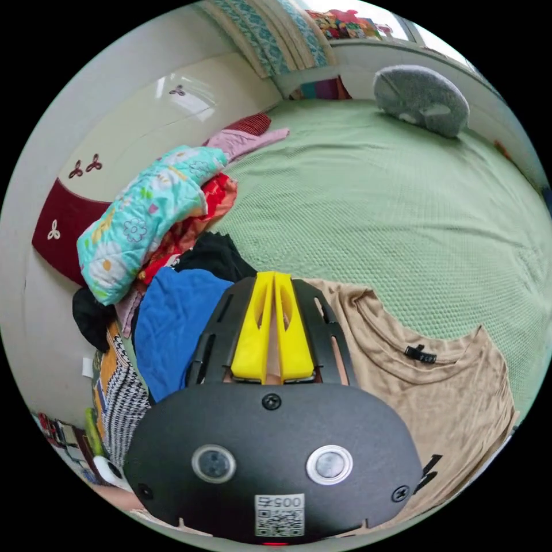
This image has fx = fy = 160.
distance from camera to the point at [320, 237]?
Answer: about 10.1 inches
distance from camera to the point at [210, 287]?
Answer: about 10.0 inches
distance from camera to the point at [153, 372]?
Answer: about 9.4 inches
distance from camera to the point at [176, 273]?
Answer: about 12.6 inches
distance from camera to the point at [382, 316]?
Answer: about 6.8 inches
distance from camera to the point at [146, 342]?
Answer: about 10.3 inches
